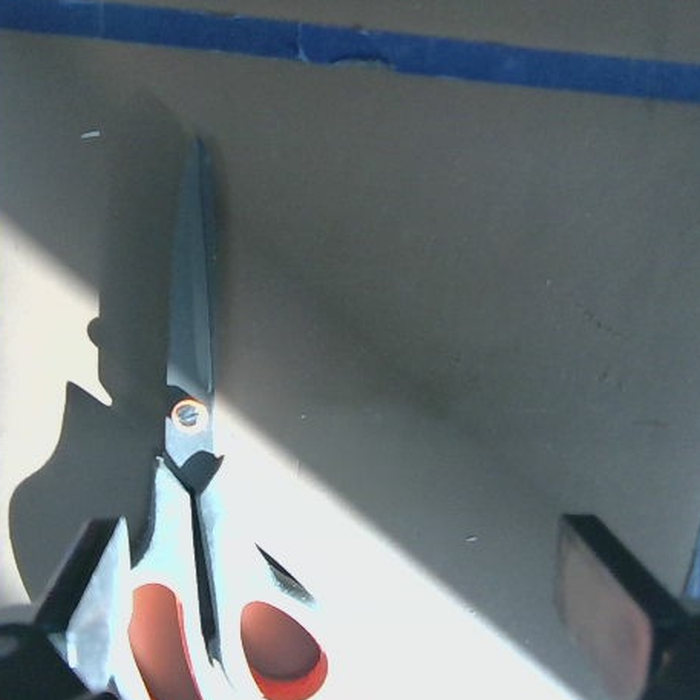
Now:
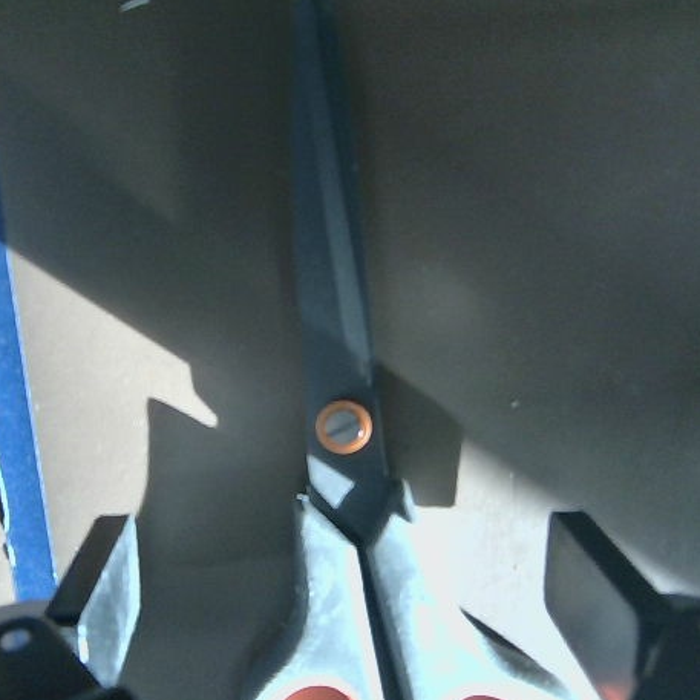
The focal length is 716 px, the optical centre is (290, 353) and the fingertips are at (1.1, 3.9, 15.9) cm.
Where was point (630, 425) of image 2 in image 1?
[373, 438]
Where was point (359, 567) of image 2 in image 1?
[190, 507]
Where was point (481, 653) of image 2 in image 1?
[265, 575]
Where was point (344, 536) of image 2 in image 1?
[183, 486]
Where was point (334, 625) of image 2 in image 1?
[170, 544]
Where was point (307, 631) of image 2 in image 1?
[151, 546]
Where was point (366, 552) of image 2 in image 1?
[196, 498]
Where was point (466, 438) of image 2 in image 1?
[271, 434]
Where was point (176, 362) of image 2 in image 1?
[90, 360]
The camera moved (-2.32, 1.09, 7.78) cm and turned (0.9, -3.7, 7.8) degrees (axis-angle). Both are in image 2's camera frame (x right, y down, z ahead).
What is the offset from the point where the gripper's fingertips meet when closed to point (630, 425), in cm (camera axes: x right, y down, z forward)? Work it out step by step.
Match in image 1: (373, 438)
Lens distortion: small
Corrected for the turn = (373, 438) rotated by (-0.9, 3.7, -7.8) degrees = (432, 435)
Shift in x = 432 − 630 = -198 px
Pixels from centre = 432 − 290 = 142 px
Depth = (focal length × move right − pixels from centre × move ahead) ÷ shift = (716 × (-2.32) − 142 × 7.78) ÷ (-198) = (-1661.12 − 1104.76) ÷ (-198) = -2765.88 ÷ (-198) = 14.0 cm
Right of the camera = (x − centre x) × depth ÷ focal length = (630 − 290) × 14.0 ÷ 716 = 6.6 cm
Down from the camera = (y − centre y) × depth ÷ focal length = (425 − 353) × 14.0 ÷ 716 = 1.4 cm
From the fingertips = (right, down, depth) − fingertips = (6.6, 1.4, 14.0) − (1.1, 3.9, 15.9) = (5.5, -2.5, -1.9) cm
Would closing now pinch that exact spot? no
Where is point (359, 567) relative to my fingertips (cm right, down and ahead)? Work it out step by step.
Match in image 1: (190, 507)
Lens distortion: small
Corrected for the turn = (190, 507) rotated by (-0.9, 3.7, -7.8) degrees = (259, 527)
Shift in x = 259 − 359 = -100 px
Pixels from centre = 259 − 290 = -31 px
Depth = (focal length × move right − pixels from centre × move ahead) ÷ shift = (716 × (-2.32) − (-31) × 7.78) ÷ (-100) = (-1661.12 − (-241.18)) ÷ (-100) = -1419.94 ÷ (-100) = 14.2 cm
Right of the camera = (x − centre x) × depth ÷ focal length = (359 − 290) × 14.2 ÷ 716 = 1.4 cm
Down from the camera = (y − centre y) × depth ÷ focal length = (567 − 353) × 14.2 ÷ 716 = 4.2 cm
From the fingertips = (right, down, depth) − fingertips = (1.4, 4.2, 14.2) − (1.1, 3.9, 15.9) = (0.3, 0.3, -1.7) cm
Would closing now pinch that exact spot? yes
